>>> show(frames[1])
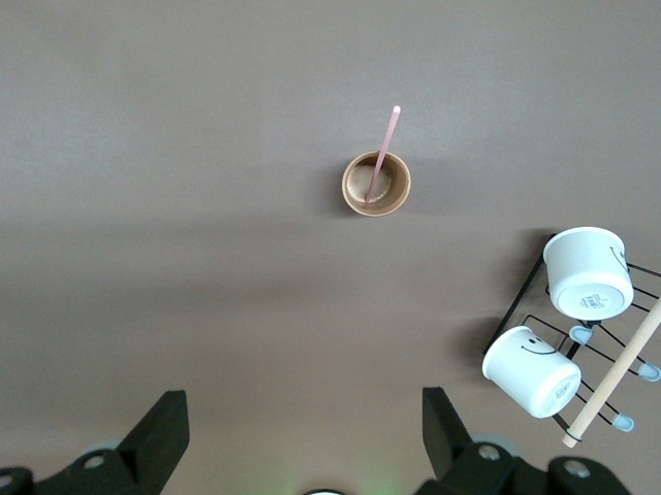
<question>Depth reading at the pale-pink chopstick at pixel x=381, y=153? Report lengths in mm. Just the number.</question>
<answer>479</answer>
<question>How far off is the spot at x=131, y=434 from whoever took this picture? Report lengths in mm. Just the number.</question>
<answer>118</answer>
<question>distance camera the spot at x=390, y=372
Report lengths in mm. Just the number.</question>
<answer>666</answer>
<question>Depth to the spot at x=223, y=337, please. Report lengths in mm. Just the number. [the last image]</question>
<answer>660</answer>
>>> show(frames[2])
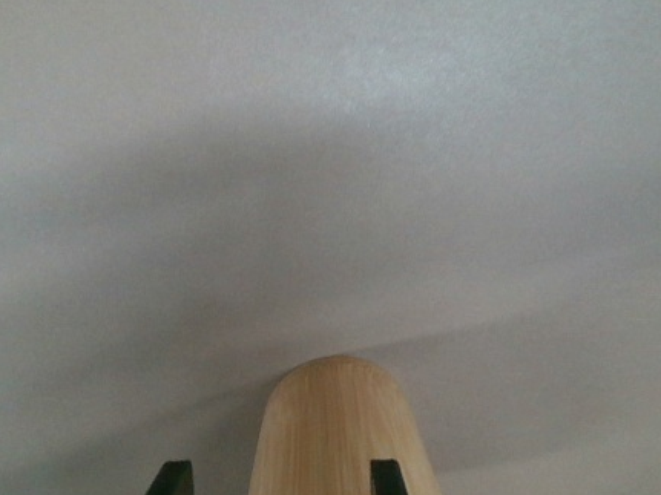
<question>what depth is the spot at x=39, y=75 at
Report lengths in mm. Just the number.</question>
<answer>277</answer>
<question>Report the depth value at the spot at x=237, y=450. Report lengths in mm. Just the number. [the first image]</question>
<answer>706</answer>
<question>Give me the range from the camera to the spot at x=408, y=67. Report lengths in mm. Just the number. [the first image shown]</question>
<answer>568</answer>
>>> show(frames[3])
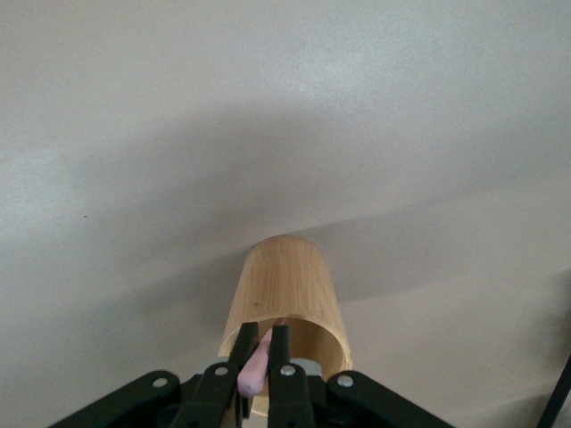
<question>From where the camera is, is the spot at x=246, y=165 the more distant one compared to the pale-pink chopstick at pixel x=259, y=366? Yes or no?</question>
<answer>Yes</answer>
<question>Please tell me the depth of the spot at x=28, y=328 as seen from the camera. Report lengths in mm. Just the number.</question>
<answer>348</answer>
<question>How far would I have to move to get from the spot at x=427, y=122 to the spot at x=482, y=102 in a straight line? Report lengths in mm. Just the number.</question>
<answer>46</answer>
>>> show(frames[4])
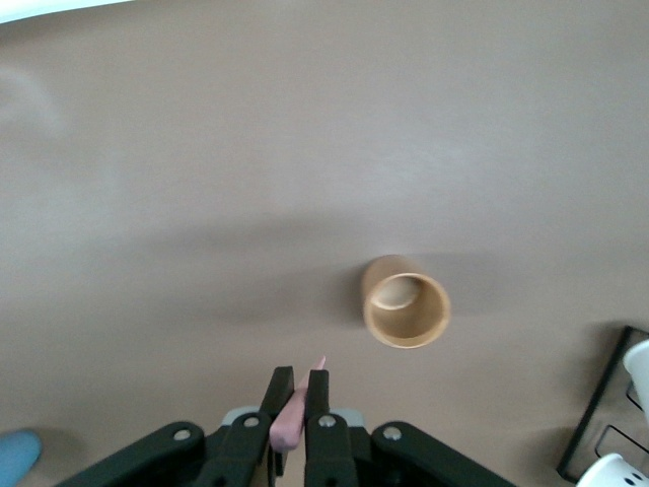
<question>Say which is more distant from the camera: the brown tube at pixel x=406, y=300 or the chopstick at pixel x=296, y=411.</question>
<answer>brown tube</answer>
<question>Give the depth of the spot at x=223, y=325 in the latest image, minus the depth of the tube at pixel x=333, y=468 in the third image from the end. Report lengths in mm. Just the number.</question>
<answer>326</answer>
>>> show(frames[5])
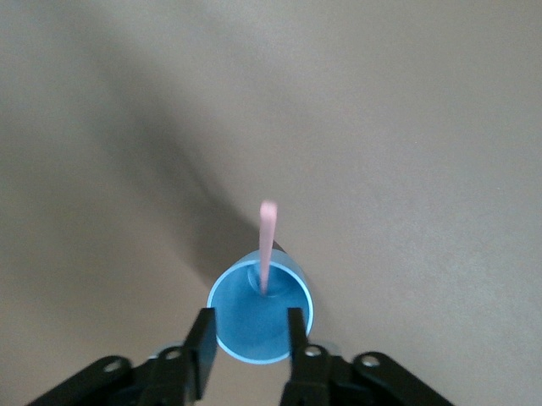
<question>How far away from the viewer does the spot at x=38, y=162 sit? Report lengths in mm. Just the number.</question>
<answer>347</answer>
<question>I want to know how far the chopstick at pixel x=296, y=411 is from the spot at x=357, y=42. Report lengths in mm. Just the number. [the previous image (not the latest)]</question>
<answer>467</answer>
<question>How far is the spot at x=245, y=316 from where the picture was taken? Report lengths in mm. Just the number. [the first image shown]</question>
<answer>650</answer>
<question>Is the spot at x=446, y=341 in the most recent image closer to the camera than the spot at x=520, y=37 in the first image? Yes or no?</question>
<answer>Yes</answer>
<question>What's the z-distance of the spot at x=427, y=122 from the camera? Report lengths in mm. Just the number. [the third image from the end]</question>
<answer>284</answer>
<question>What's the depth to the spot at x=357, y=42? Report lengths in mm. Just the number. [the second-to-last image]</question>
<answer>478</answer>
